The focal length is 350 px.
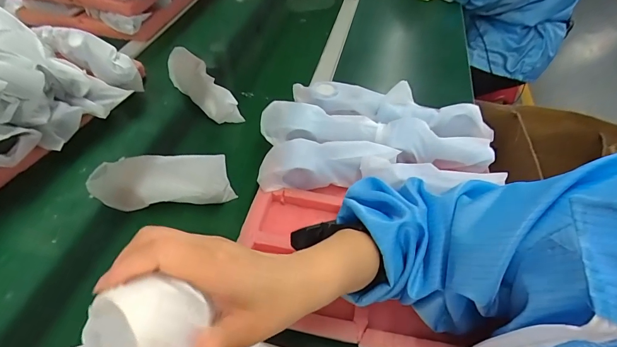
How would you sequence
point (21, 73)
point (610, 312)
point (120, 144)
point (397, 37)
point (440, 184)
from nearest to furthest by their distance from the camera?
point (610, 312) < point (440, 184) < point (21, 73) < point (120, 144) < point (397, 37)

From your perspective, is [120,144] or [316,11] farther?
[316,11]

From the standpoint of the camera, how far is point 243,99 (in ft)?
2.358

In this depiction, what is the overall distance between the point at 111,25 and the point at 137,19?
0.071 meters

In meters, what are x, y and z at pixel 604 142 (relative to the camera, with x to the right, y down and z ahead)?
(1.052, -0.109, 1.254)

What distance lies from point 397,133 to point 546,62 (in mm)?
1077

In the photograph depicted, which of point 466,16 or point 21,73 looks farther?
point 466,16

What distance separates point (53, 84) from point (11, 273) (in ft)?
0.988

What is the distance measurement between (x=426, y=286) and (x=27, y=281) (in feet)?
1.561

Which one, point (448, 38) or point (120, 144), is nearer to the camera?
point (120, 144)

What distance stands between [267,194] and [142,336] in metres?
0.313

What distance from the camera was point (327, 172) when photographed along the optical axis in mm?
506

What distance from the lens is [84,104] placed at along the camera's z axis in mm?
588

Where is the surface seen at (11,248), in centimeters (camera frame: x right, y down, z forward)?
(-39.7, 10.1, 47.3)

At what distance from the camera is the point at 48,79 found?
56.1 cm

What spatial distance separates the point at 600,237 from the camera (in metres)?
0.203

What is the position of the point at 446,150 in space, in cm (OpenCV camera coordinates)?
(20.6, -3.4, 52.6)

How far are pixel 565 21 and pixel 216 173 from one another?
141.6 centimetres

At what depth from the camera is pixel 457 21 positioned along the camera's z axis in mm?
1161

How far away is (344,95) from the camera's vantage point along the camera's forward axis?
608 mm

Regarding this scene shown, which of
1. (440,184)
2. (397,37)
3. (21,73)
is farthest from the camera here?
(397,37)

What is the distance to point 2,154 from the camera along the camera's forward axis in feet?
1.706

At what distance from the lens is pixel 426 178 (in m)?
0.468
